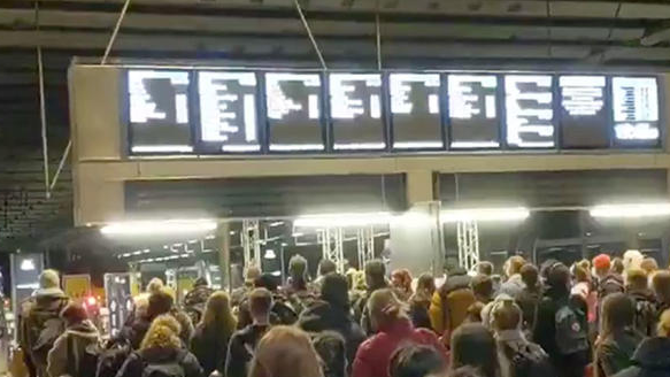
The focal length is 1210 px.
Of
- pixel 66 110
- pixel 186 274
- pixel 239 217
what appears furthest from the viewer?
pixel 186 274

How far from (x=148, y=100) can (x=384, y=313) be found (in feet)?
5.71

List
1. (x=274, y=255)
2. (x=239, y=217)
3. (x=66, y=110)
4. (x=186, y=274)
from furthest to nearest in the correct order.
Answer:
(x=186, y=274) > (x=274, y=255) > (x=66, y=110) > (x=239, y=217)

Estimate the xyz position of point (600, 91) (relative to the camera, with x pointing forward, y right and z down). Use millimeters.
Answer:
(7551, 1658, -607)

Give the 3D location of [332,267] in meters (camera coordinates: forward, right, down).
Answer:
(10.48, -0.02, 0.68)

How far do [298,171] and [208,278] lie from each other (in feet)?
44.4

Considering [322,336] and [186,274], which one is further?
[186,274]

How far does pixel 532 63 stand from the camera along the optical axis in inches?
511

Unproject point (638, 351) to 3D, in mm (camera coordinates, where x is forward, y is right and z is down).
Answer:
(3976, 1005, 539)

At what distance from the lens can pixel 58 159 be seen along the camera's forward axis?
1703 centimetres

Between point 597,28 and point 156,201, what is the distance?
6331 millimetres

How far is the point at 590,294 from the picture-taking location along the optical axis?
11.1 metres

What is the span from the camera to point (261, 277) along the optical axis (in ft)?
30.7

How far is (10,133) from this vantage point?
48.5 feet

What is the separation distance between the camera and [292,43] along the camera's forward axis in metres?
11.5

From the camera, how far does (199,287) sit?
1313cm

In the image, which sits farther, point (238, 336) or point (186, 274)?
point (186, 274)

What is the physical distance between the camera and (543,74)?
7417 millimetres

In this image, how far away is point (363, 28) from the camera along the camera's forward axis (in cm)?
1118

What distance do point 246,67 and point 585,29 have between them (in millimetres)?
5806

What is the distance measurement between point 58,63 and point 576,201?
575 centimetres

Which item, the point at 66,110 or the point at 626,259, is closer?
the point at 626,259

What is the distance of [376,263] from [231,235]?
30.5ft
